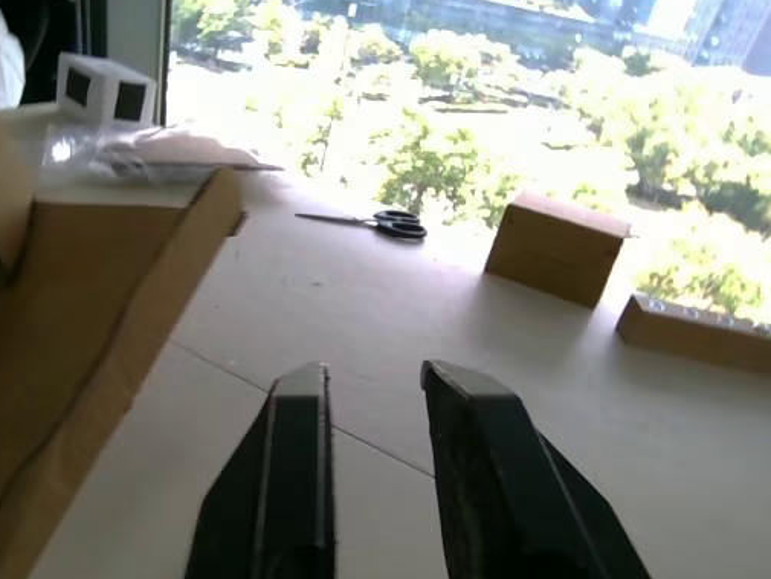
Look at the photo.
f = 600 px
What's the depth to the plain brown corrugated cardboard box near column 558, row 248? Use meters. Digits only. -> 0.502
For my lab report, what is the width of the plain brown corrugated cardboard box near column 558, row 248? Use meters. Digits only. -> 0.098
